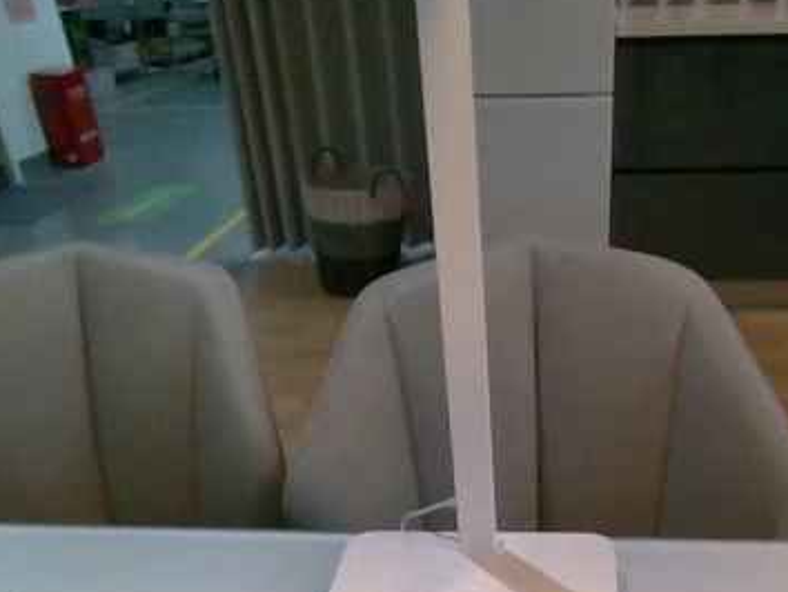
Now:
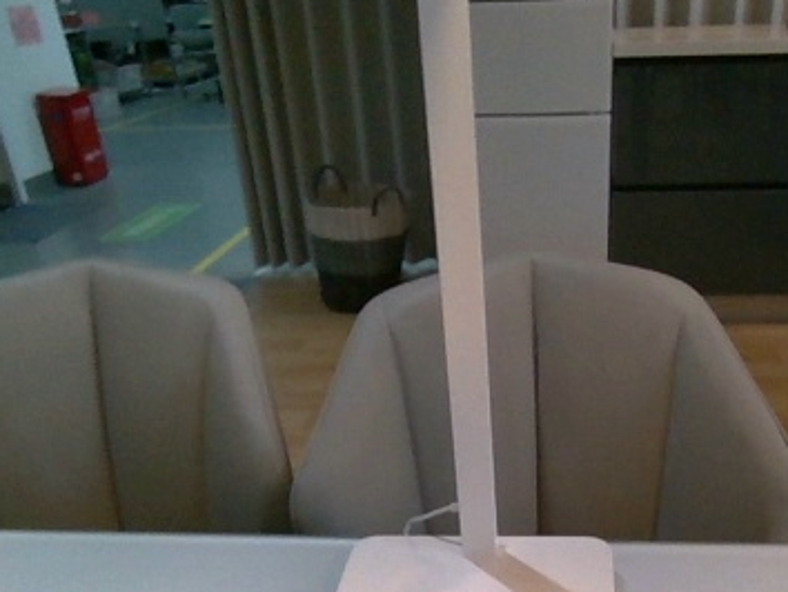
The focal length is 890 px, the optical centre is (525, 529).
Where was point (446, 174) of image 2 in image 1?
[443, 156]
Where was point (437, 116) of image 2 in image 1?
[433, 95]
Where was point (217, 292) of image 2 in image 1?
[208, 278]
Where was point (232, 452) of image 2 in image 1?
[224, 443]
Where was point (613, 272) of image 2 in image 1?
[615, 258]
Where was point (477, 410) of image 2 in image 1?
[475, 403]
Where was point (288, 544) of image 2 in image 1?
[281, 539]
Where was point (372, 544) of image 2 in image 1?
[367, 540]
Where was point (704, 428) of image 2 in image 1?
[709, 420]
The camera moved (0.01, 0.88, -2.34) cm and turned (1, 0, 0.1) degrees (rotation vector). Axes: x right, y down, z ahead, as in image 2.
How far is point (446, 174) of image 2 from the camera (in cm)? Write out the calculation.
Match in image 1: (443, 156)
Lens distortion: small
With the camera's turn undone = (443, 156) rotated by (-1, 0, -0.1) degrees = (443, 174)
Parallax in x = 443 - 446 = -3 px, too small to triangulate
Estimated depth ~ 58.3 cm
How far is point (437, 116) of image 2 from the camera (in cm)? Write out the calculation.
Match in image 1: (433, 95)
Lens distortion: small
With the camera's turn undone = (433, 95) rotated by (-1, 0, -0.1) degrees = (433, 114)
Parallax in x = 433 - 437 = -4 px, too small to triangulate
Estimated depth ~ 56.1 cm
